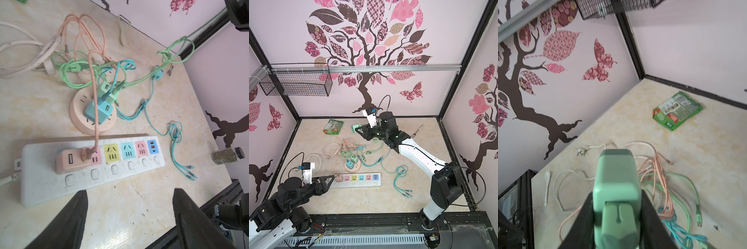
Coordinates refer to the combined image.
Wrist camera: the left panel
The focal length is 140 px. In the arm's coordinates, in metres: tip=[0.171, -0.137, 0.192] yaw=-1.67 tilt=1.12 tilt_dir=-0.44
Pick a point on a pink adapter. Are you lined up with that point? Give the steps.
Pink adapter: pixel (71, 161)
Going straight down, the gripper lands at: (62, 205)
Offset right in the image ≈ -0.016 m, ignoring height (the point only appears right of the landing spot because of the viewpoint)
Offset up in the image ≈ 0.048 m
Image right, in the arm's axes = (cos(yaw), sin(yaw)) = (cos(-1.67), sin(-1.67)) = (-0.099, -0.995)
Image up, in the arm's axes = (-sin(yaw), cos(yaw)) = (0.995, -0.099)
Move = offset right × image right + offset up × image up = -0.016 × (-0.099, -0.995) + 0.048 × (0.995, -0.099) = (0.049, 0.011) m
Goal = tip + move = (0.171, -0.137) + (0.049, 0.011) = (0.220, -0.126) m
Distance to move = √(0.049² + 0.011²) = 0.050 m
Lined up (within 0.02 m)? 0.050 ≥ 0.02, so no
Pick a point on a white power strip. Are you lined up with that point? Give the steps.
White power strip: pixel (40, 187)
Going straight down, the gripper lands at: (62, 205)
Offset right in the image ≈ -0.040 m
Offset up in the image ≈ 0.020 m
Image right, in the arm's axes = (cos(yaw), sin(yaw)) = (cos(-1.67), sin(-1.67)) = (-0.099, -0.995)
Image up, in the arm's axes = (-sin(yaw), cos(yaw)) = (0.995, -0.099)
Move = offset right × image right + offset up × image up = -0.040 × (-0.099, -0.995) + 0.020 × (0.995, -0.099) = (0.024, 0.038) m
Goal = tip + move = (0.171, -0.137) + (0.024, 0.038) = (0.195, -0.099) m
Distance to move = √(0.024² + 0.038²) = 0.045 m
Lined up (within 0.02 m)? 0.045 ≥ 0.02, so no
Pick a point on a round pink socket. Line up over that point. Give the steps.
Round pink socket: pixel (79, 120)
Going straight down, the gripper lands at: (62, 205)
Offset right in the image ≈ -0.006 m, ignoring height (the point only appears right of the landing spot because of the viewpoint)
Offset up in the image ≈ 0.133 m
Image right, in the arm's axes = (cos(yaw), sin(yaw)) = (cos(-1.67), sin(-1.67)) = (-0.099, -0.995)
Image up, in the arm's axes = (-sin(yaw), cos(yaw)) = (0.995, -0.099)
Move = offset right × image right + offset up × image up = -0.006 × (-0.099, -0.995) + 0.133 × (0.995, -0.099) = (0.133, -0.007) m
Goal = tip + move = (0.171, -0.137) + (0.133, -0.007) = (0.304, -0.144) m
Distance to move = √(0.133² + (-0.007)²) = 0.133 m
Already lined up (within 0.02 m)? 0.133 ≥ 0.02, so no
